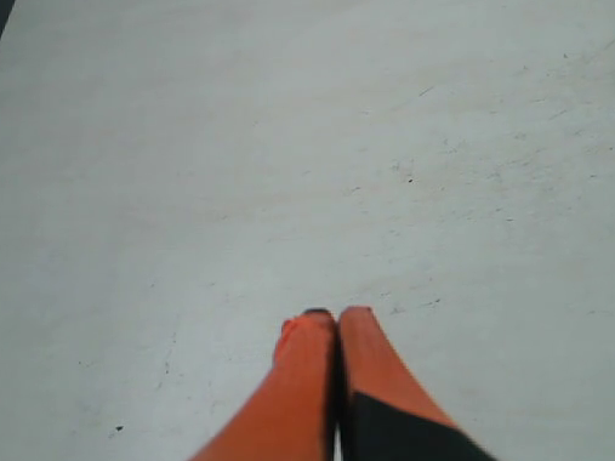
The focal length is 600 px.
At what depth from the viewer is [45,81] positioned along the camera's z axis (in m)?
0.561

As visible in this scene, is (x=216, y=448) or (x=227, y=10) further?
(x=227, y=10)

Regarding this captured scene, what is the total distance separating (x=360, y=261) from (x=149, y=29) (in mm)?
324

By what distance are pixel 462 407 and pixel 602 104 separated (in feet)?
0.729

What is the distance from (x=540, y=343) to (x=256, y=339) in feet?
0.555

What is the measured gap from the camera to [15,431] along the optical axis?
1.305ft

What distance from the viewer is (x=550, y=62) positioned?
0.421m

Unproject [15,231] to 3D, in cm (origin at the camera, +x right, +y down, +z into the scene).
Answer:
(-22.8, 0.0, 48.1)

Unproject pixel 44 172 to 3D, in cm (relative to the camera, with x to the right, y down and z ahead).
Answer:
(-21.7, -4.8, 50.3)

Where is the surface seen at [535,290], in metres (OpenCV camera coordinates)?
(0.134, 0.035, 0.349)

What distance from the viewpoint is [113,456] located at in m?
0.373

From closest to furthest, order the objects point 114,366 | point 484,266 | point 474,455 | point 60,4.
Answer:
point 474,455, point 484,266, point 114,366, point 60,4

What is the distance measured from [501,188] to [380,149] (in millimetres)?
90

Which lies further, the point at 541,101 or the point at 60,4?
the point at 60,4

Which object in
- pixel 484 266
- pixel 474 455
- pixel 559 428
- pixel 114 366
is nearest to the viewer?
pixel 474 455

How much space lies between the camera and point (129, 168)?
48.1 cm

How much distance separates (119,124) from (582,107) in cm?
36.3

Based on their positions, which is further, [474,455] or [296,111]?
[296,111]

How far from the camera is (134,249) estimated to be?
442 mm

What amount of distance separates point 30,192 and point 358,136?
0.271 metres

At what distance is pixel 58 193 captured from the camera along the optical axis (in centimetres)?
48.8

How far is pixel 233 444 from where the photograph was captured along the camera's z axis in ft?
0.242

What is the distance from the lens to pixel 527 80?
1.375ft
